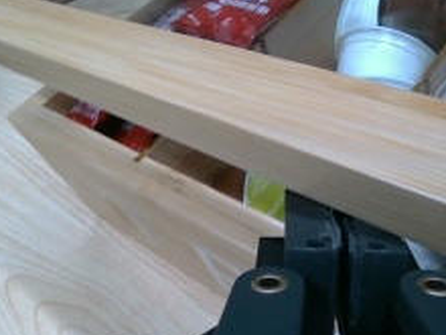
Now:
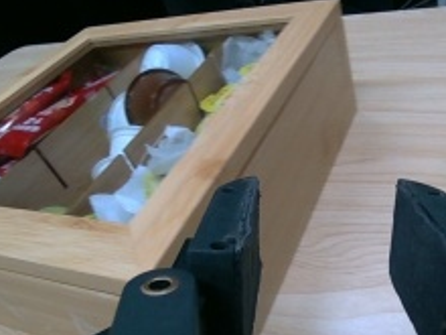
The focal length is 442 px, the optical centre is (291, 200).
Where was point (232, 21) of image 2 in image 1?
out of view
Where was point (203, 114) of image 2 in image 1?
out of view
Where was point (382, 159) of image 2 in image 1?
out of view
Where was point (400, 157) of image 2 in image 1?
out of view
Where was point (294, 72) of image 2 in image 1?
out of view
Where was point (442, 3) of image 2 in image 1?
out of view
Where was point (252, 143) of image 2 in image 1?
out of view
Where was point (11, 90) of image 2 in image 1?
out of view
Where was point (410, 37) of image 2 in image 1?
out of view
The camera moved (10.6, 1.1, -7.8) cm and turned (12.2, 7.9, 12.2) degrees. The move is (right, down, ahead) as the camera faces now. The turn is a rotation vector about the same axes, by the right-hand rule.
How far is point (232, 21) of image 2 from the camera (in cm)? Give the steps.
Same point in image 1: out of view, so can't triangulate
Depth by eye ≈ 31.4 cm
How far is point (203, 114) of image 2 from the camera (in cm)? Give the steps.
Same point in image 1: out of view, so can't triangulate
Depth by eye ≈ 28.6 cm
